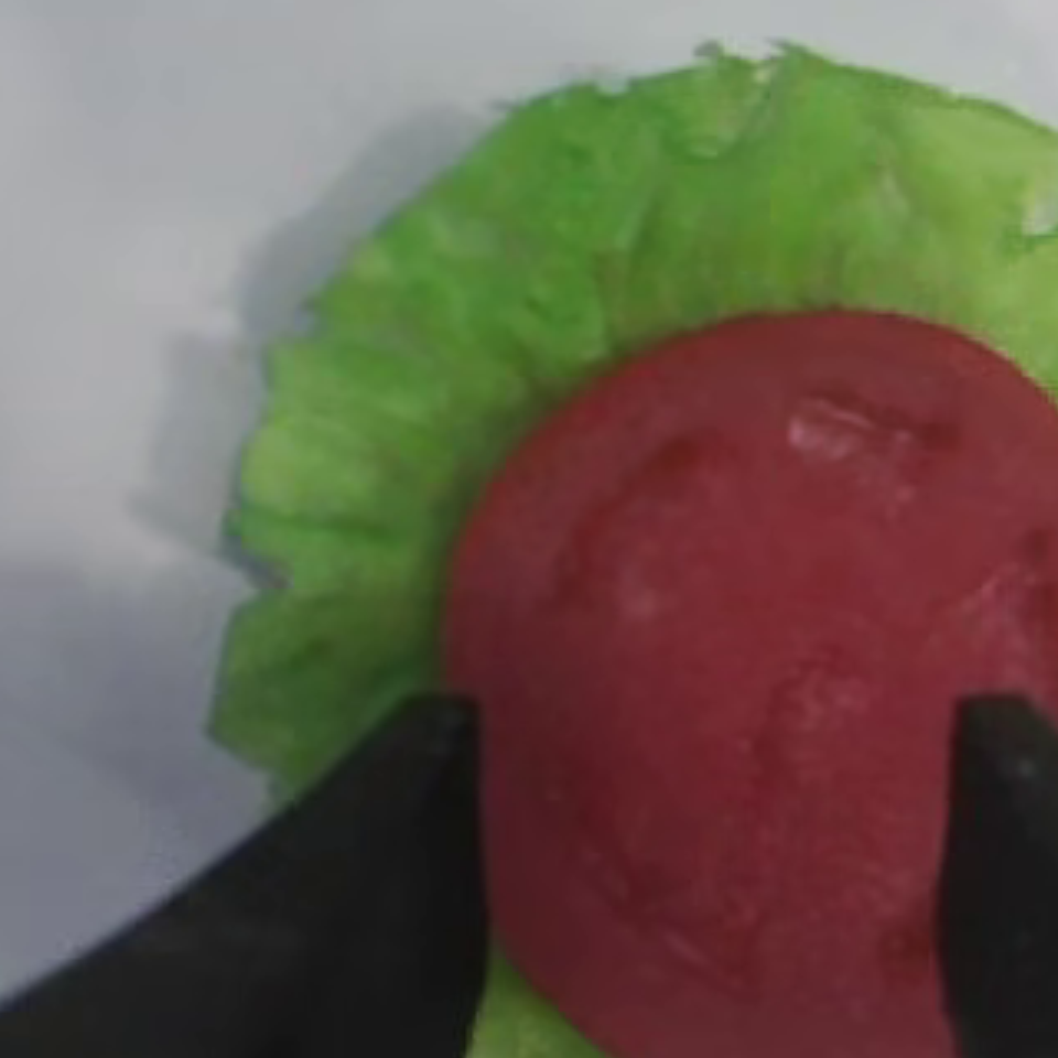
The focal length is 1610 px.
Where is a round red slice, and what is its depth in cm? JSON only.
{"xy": [801, 533], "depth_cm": 15.2}
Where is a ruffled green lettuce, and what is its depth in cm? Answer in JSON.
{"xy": [639, 213], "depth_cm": 17.1}
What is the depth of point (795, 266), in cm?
17.3
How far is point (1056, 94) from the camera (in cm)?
20.3
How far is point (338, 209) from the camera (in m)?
0.190
